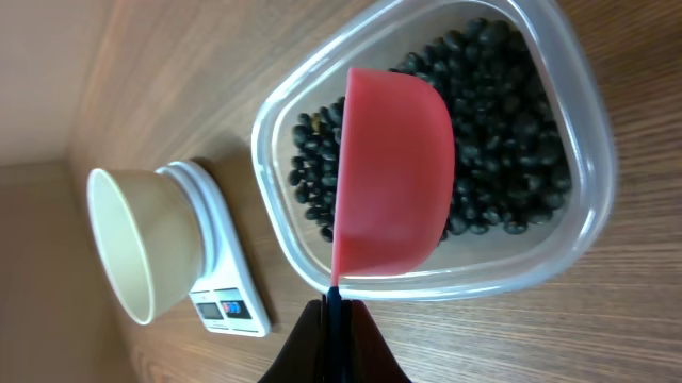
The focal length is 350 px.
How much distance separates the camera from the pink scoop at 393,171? Around 95 mm.
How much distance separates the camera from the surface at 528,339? Around 194 mm.
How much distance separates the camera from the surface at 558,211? Around 134 mm.
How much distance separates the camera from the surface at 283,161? Around 208 mm.
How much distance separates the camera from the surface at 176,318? Around 604 mm.
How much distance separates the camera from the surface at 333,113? Around 187 mm.
